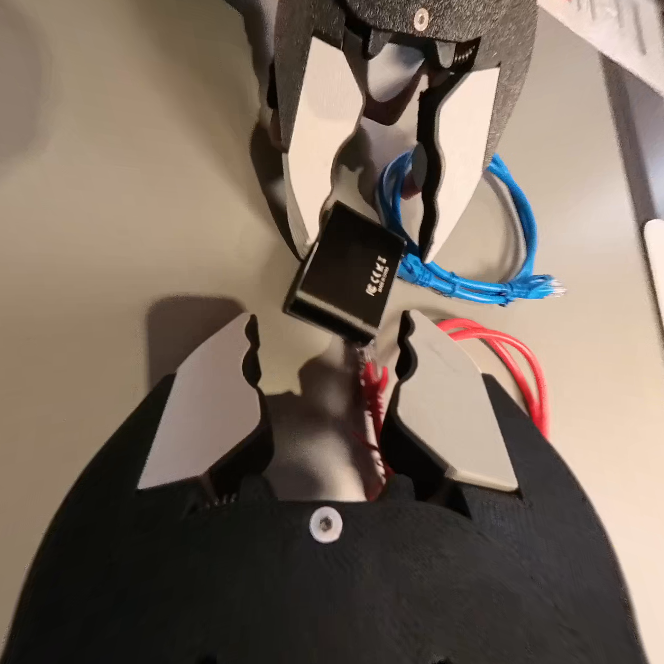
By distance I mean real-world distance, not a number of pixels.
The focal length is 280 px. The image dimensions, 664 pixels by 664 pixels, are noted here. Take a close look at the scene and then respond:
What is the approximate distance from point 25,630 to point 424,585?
0.198 ft

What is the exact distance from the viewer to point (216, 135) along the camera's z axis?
171 millimetres

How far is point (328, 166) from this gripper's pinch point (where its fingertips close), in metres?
0.07

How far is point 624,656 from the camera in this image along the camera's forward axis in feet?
0.13

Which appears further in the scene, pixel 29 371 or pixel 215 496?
pixel 29 371

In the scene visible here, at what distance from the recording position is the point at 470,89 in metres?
0.12

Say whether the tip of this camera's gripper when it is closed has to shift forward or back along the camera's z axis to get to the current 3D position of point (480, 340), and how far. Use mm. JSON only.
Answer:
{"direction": "forward", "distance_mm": 60}

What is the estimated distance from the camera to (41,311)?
12.7cm

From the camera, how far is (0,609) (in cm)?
10.5

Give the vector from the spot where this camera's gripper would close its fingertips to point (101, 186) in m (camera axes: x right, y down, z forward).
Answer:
(-0.119, -0.068, 0.001)

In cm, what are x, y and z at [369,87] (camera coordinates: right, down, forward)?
(1.9, -12.5, 14.2)

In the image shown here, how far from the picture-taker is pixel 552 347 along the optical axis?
0.738 ft

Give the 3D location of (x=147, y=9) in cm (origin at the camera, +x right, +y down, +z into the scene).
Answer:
(-11.5, -20.0, 17.3)

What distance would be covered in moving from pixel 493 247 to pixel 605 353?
13.9 cm

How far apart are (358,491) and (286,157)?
0.574 feet

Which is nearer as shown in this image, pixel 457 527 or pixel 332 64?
pixel 457 527

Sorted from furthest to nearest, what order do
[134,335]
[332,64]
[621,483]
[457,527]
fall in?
1. [621,483]
2. [134,335]
3. [332,64]
4. [457,527]

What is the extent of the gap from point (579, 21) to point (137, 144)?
0.56 meters

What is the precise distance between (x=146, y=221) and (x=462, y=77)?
0.544 feet

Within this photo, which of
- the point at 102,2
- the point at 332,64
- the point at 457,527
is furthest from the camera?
the point at 102,2

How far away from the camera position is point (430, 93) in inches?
5.17

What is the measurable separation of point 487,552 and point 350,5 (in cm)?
16.4

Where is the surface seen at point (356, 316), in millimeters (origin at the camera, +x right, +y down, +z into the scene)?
(14, -8, 154)

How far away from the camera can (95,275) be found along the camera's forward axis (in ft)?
0.45

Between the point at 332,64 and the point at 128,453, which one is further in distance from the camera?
the point at 332,64

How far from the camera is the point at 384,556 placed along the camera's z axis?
4.6cm

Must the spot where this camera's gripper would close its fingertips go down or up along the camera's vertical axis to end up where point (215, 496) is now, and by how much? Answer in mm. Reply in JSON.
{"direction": "down", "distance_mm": 46}
